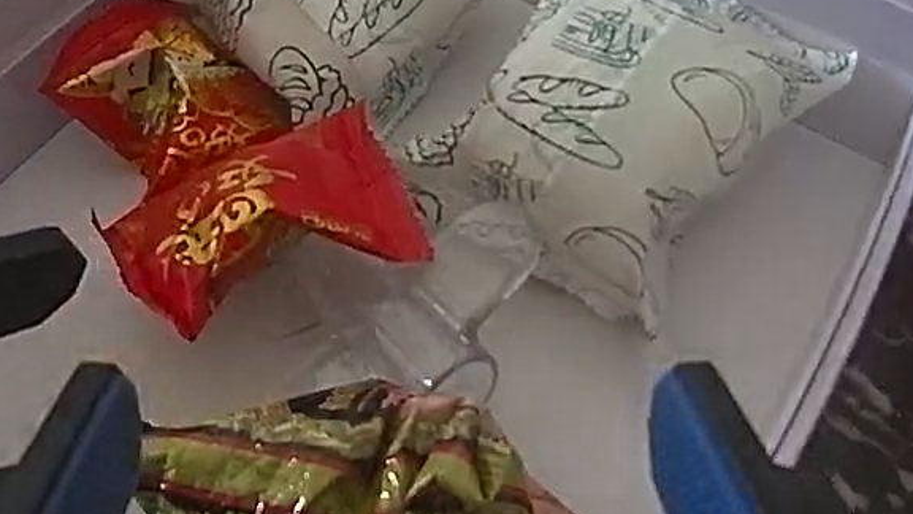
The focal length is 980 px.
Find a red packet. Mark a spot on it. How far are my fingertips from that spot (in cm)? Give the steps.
Where the fingertips would meet: pixel (400, 391), depth ~ 12.9 cm
Red packet: pixel (203, 230), depth ~ 21.0 cm
Ahead = object depth - fingertip depth = 21.0 - 12.9 = 8.1 cm
Right of the fingertips ~ -4.2 cm
Down from the fingertips ~ -1.3 cm
Straight-line distance = sqrt(ahead**2 + right**2 + down**2) = sqrt(8.1**2 + (-4.2)**2 + (-1.3)**2) = 9.2 cm
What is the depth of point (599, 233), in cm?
20.8
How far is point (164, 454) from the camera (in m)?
0.165
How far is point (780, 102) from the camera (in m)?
0.226
